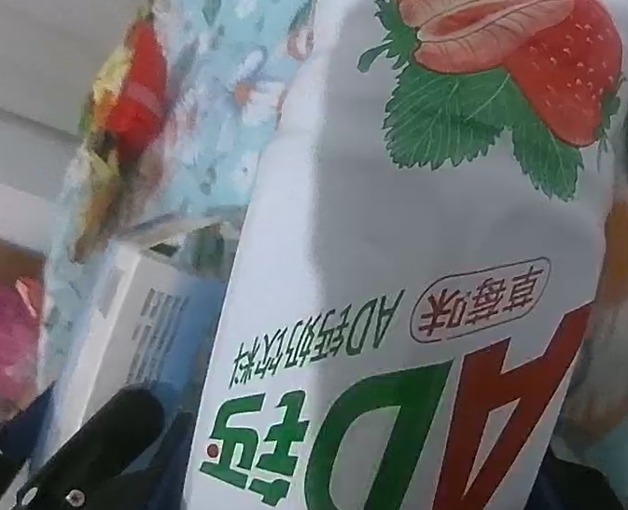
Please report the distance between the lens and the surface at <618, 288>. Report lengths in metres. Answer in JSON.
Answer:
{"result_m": 0.133}
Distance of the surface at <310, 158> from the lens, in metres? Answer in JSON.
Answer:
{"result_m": 0.084}
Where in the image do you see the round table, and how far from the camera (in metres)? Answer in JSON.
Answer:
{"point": null, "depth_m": null}
